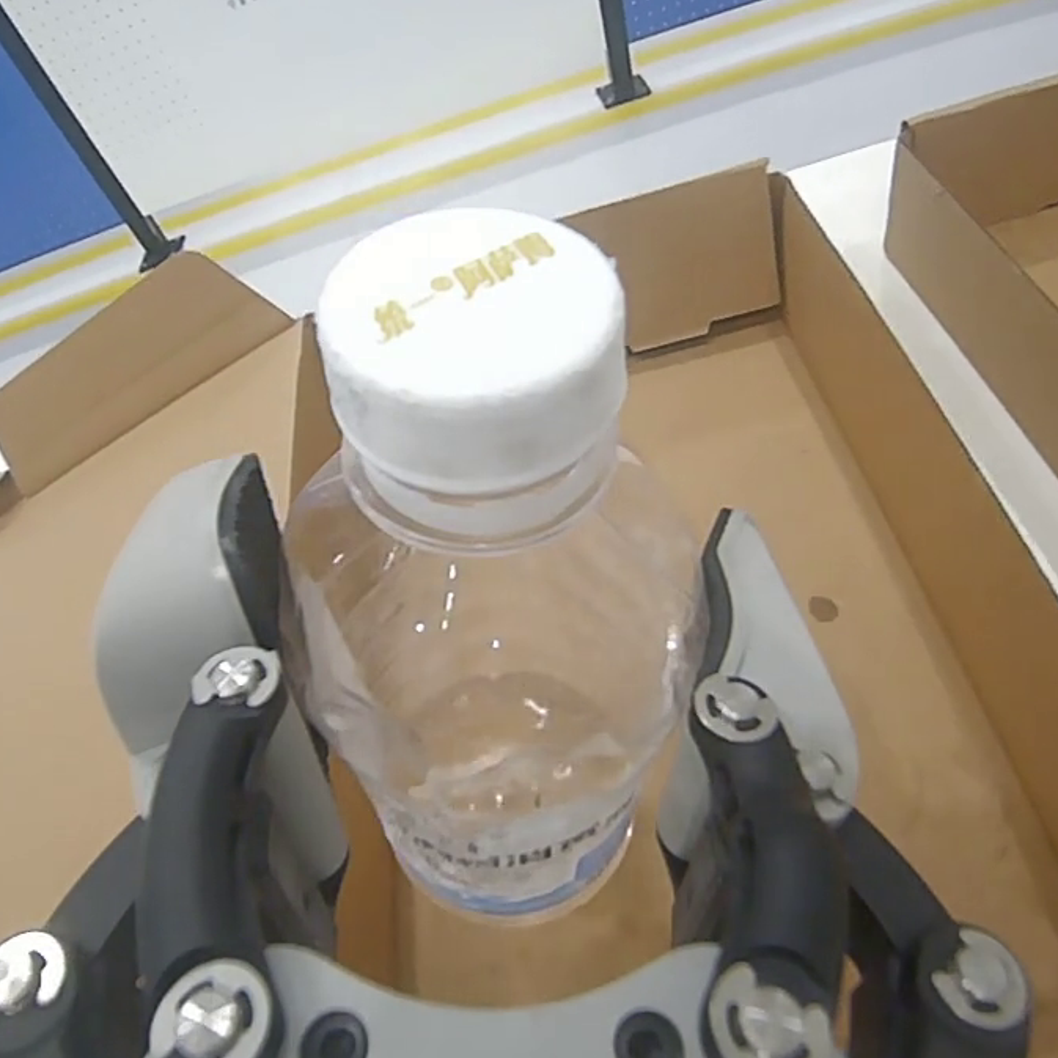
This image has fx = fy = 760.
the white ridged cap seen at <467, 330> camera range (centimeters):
8
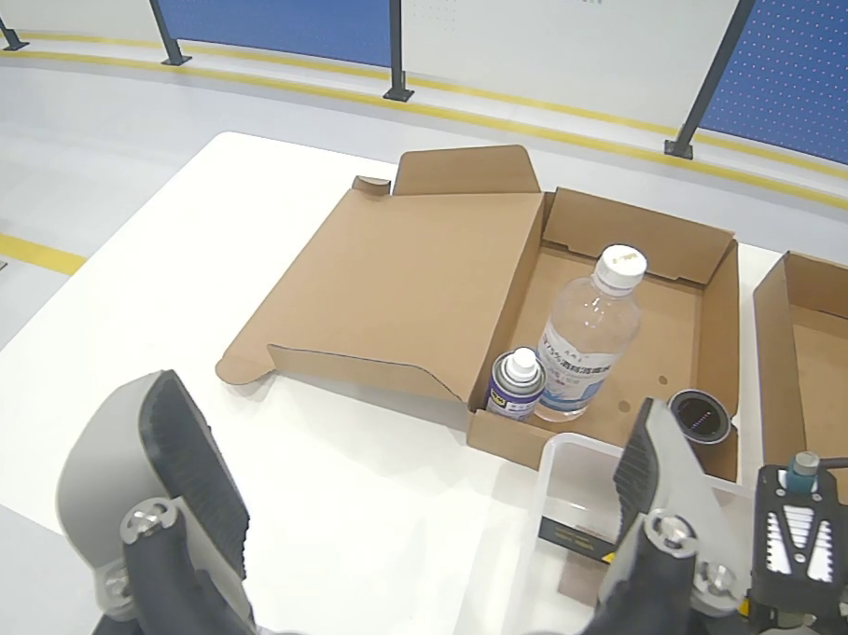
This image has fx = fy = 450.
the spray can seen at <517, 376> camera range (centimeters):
34
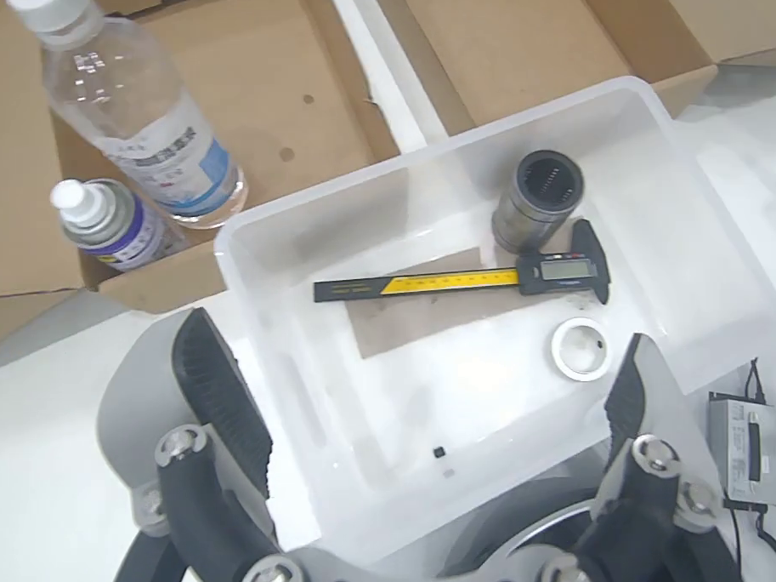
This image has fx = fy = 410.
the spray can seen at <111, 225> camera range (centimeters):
22
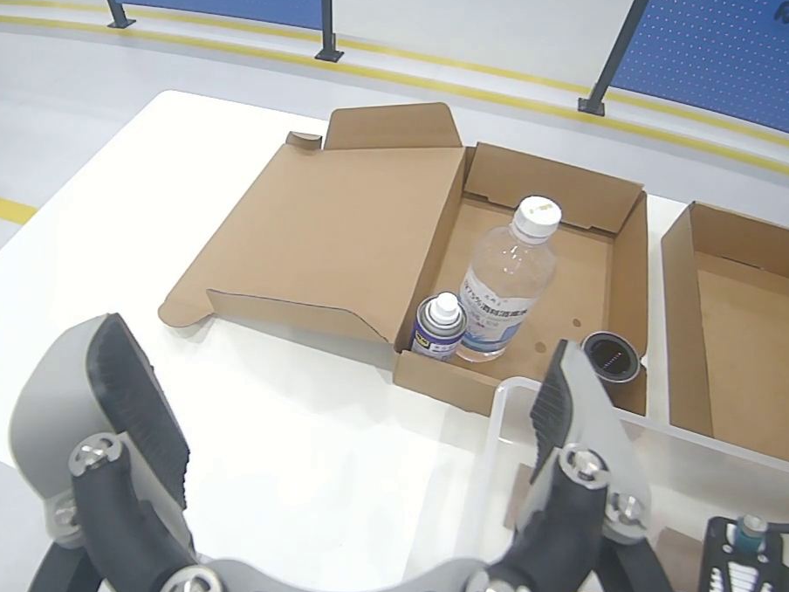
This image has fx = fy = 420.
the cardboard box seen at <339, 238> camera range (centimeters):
47
